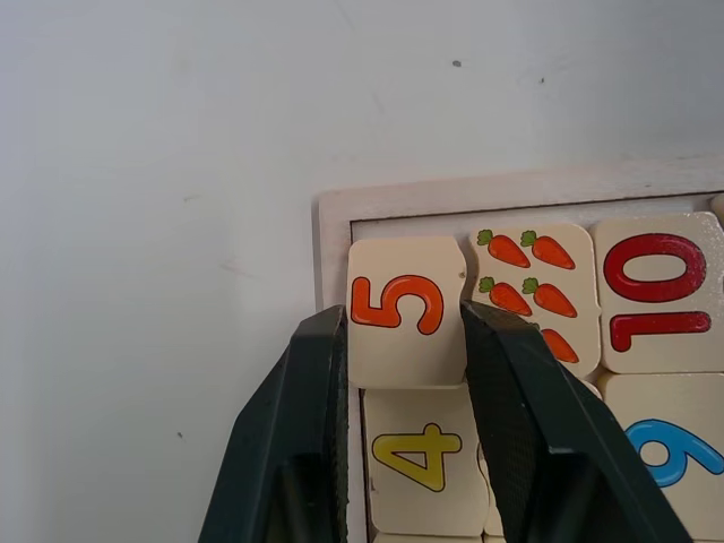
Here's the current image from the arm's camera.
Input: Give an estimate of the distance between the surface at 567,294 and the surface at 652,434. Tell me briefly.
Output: Best guess: 1.4 in.
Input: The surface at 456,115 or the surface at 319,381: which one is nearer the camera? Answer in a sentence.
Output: The closer one is the surface at 319,381.
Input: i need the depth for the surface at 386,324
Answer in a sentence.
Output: It's about 4.1 in away.
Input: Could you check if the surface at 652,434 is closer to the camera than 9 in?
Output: yep
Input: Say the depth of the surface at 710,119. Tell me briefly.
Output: 4.0 in.
